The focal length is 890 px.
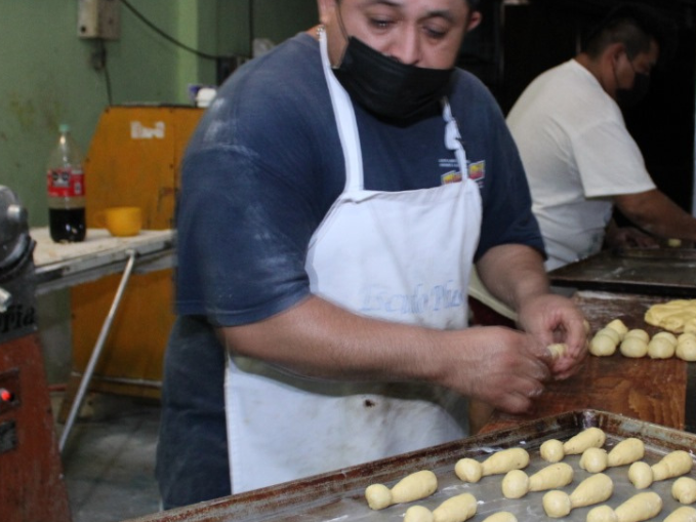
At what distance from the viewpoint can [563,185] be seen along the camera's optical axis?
3904 mm

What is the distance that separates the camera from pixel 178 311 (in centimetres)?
177

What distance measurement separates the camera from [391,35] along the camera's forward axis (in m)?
1.68

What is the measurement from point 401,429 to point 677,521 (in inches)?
31.3

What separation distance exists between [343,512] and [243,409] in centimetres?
56

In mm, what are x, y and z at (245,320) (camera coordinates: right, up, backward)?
(-180, -106, -1621)

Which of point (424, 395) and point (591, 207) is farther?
point (591, 207)

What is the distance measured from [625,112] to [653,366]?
8907 mm

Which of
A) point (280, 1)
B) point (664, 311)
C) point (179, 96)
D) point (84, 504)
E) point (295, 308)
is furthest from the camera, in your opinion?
point (280, 1)

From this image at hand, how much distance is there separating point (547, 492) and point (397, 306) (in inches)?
22.6

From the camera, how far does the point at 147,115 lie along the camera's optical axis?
4994mm

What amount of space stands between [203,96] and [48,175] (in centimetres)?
163

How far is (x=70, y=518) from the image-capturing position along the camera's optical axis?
10.5 feet

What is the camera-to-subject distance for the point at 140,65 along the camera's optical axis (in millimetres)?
5657

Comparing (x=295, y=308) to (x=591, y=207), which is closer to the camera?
(x=295, y=308)

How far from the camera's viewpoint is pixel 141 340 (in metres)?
5.21

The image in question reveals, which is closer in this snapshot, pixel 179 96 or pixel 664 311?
pixel 664 311

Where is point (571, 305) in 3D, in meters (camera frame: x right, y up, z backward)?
(0.52, -0.10, -2.03)

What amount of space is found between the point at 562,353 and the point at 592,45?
2593mm

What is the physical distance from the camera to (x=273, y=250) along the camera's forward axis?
1587 millimetres

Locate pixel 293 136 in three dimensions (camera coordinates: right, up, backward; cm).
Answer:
(-10, 23, -167)

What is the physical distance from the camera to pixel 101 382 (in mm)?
5292

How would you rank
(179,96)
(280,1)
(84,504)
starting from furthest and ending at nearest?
(280,1), (179,96), (84,504)
